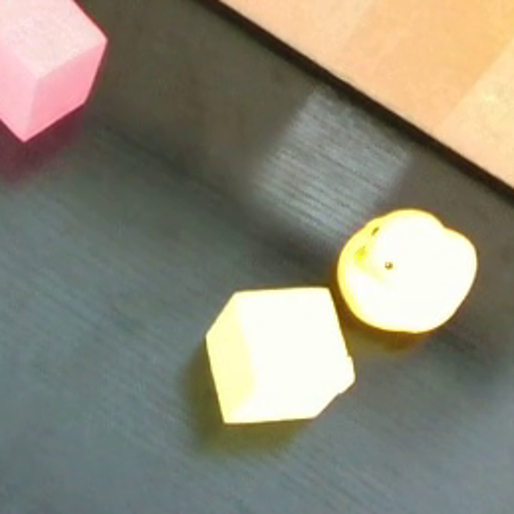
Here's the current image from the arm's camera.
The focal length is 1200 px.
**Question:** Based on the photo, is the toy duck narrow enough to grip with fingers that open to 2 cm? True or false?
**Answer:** false

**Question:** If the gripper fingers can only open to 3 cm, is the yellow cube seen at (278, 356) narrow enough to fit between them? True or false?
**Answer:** false

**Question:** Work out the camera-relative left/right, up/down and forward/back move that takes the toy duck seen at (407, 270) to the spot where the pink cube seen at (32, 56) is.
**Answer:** left by 13.7 cm, up by 7.7 cm, back by 0.8 cm

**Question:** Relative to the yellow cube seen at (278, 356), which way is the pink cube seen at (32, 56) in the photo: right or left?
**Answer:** left

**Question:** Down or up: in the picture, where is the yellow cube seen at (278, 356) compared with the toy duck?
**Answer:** down

